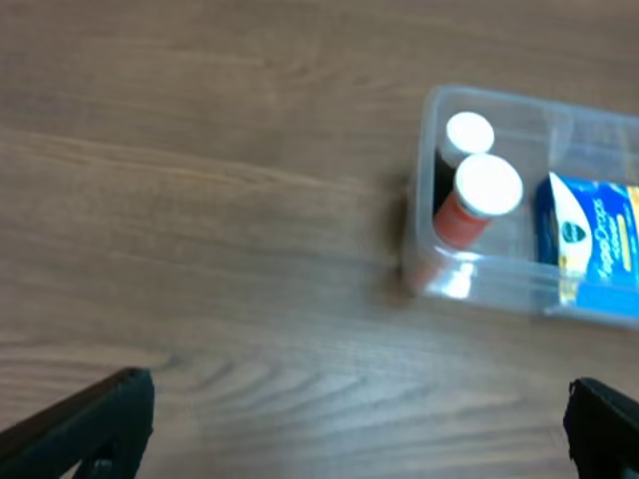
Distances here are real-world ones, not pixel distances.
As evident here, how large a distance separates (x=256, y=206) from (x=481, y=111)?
18.8cm

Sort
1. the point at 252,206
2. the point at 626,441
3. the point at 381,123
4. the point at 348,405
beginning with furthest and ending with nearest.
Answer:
the point at 381,123 > the point at 252,206 > the point at 348,405 > the point at 626,441

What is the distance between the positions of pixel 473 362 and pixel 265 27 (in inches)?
14.63

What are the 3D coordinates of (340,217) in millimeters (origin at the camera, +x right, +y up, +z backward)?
(18, 18, -357)

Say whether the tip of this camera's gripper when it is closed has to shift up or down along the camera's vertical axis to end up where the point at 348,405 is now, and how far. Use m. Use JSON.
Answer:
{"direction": "down", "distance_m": 0.081}

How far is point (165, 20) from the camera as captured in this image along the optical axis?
43.6 centimetres

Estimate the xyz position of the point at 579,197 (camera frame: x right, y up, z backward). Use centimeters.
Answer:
(20.9, 3.4, -32.9)

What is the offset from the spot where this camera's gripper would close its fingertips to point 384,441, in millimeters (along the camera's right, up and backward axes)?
(36, -103, -194)

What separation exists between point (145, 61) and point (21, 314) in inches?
9.52

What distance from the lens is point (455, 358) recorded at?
0.314 meters

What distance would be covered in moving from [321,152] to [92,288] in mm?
207

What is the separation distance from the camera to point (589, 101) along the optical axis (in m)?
0.427

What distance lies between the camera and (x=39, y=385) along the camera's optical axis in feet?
0.972

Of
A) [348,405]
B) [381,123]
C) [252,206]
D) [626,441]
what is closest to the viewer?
[626,441]

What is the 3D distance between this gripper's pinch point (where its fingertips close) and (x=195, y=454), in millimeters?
231

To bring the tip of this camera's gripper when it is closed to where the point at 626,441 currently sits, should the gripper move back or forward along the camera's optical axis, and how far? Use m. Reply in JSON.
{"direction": "back", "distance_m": 0.025}

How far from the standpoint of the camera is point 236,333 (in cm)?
31.5

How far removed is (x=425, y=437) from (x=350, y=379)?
0.210 feet

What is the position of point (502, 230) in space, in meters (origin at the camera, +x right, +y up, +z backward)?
(0.157, 0.007, -0.358)

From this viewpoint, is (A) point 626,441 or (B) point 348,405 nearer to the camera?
(A) point 626,441

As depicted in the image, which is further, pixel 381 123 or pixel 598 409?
pixel 381 123

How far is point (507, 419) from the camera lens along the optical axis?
0.977 ft

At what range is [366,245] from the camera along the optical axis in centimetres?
34.7

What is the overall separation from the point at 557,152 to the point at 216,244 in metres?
0.276

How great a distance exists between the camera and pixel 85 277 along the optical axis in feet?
1.072

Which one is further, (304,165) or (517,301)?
(304,165)

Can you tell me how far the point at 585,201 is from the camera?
12.91 inches
